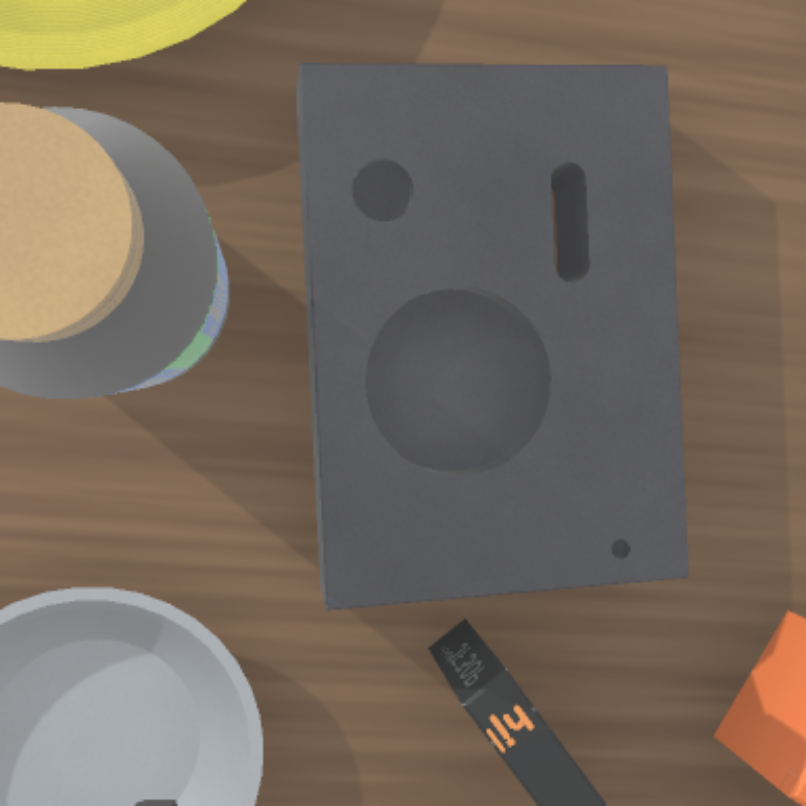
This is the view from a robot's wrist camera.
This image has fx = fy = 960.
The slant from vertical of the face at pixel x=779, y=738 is 0°.
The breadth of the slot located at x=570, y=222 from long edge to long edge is 9 millimetres.
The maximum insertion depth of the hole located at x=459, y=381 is 9 millimetres.
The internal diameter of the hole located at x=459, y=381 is 44 millimetres.
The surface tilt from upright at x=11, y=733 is 90°.
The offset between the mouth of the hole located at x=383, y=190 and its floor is 6 millimetres.
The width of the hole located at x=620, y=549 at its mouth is 5 millimetres.
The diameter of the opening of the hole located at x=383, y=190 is 14 millimetres.
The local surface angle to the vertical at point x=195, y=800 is 55°.
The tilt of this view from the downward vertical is 9°.
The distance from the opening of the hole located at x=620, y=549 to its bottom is 4 millimetres.
